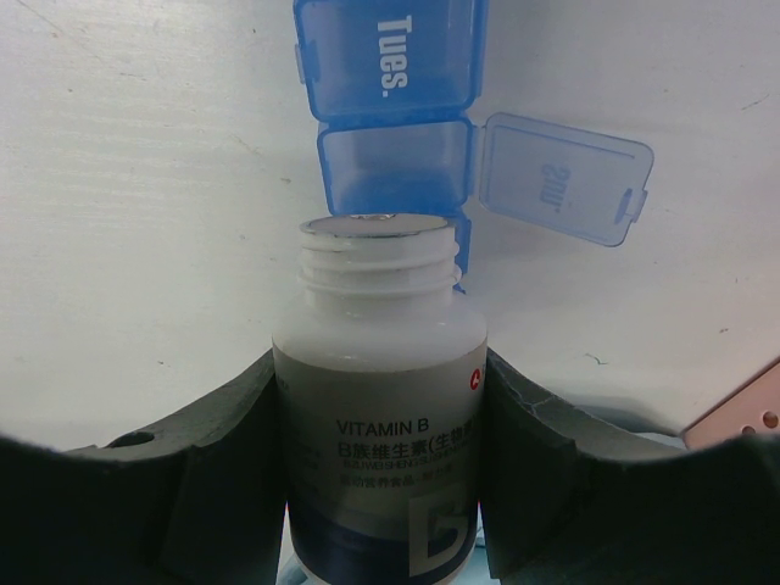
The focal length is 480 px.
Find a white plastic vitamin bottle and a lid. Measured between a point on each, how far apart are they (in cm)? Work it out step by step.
White plastic vitamin bottle: pixel (380, 346), depth ≈ 9.3 cm
Lid: pixel (573, 182), depth ≈ 11.0 cm
Offset in the image plane ≈ 5.7 cm
Depth offset = 11.0 - 9.3 = 1.7 cm
Total distance = √(offset in the image plane² + depth offset²) = √(5.7² + 1.7²) = 5.9 cm
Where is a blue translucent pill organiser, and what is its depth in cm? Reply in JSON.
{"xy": [391, 67], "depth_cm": 10.1}
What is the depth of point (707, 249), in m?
0.182
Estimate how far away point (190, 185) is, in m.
0.142
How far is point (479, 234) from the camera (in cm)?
16.7
